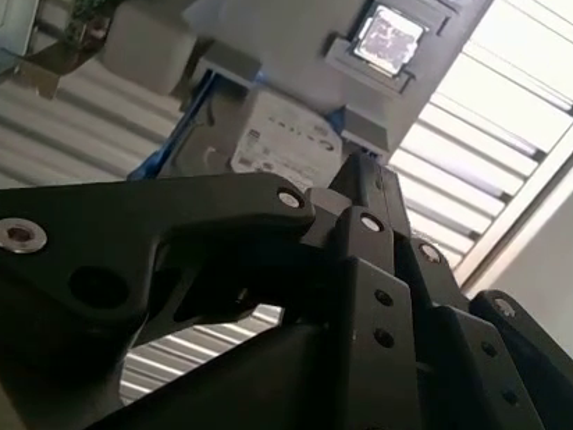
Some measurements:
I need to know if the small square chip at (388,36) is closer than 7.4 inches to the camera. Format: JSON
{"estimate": false}
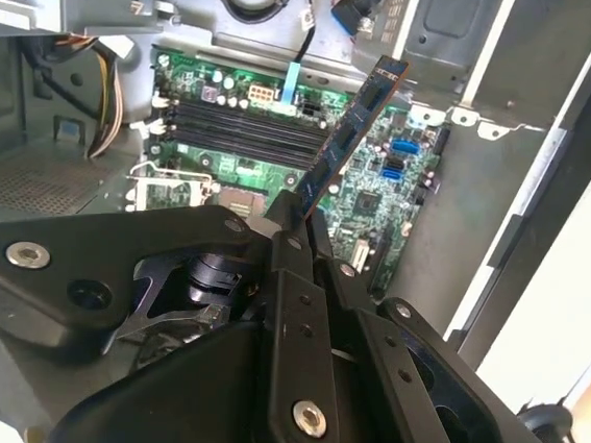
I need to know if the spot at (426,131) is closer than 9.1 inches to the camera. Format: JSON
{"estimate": false}
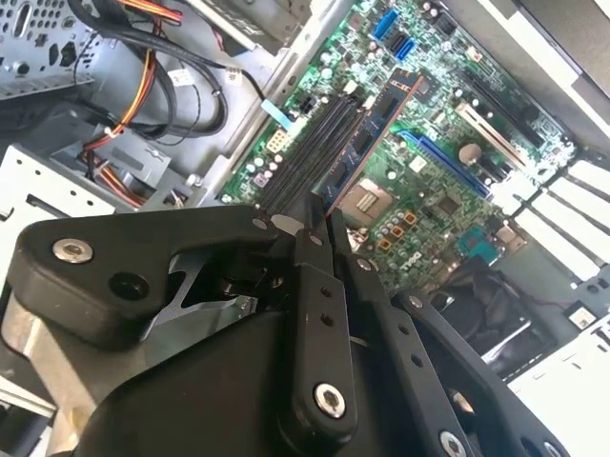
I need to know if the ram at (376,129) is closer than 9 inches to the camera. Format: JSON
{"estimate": true}
